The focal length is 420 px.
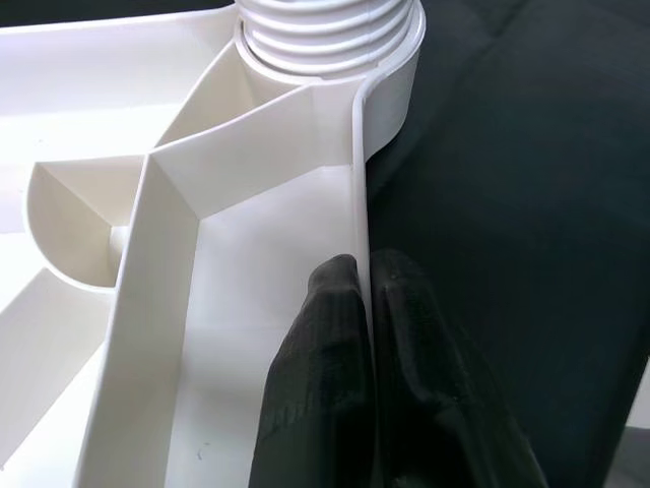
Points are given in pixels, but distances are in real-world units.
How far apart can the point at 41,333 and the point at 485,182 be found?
148mm

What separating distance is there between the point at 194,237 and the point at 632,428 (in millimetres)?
144

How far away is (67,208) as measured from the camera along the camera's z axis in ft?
0.446

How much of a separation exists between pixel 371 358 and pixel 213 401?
0.072 m

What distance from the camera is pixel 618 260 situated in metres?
0.130

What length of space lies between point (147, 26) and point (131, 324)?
11.5cm

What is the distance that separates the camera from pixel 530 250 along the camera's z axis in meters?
0.135

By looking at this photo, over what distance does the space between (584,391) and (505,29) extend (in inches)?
6.21

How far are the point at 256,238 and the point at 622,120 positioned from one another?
0.147 metres

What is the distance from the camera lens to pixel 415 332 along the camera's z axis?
0.063 meters

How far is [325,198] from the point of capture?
0.149 metres

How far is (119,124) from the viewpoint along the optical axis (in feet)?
0.586

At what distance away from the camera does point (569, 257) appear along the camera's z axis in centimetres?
13.2

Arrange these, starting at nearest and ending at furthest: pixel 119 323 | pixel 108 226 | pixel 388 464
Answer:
pixel 388 464, pixel 119 323, pixel 108 226

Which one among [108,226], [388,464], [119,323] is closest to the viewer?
[388,464]

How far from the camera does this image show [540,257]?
133 mm

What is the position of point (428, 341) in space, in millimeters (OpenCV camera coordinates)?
(15, 14, 61)

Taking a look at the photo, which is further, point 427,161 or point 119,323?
point 427,161

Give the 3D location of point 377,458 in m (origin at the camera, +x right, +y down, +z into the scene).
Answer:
(0.008, 0.034, 0.065)

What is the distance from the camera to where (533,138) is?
6.21 inches

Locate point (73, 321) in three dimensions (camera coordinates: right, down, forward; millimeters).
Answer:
(-72, 22, 117)

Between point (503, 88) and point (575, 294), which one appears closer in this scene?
point (575, 294)

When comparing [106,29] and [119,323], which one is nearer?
[119,323]
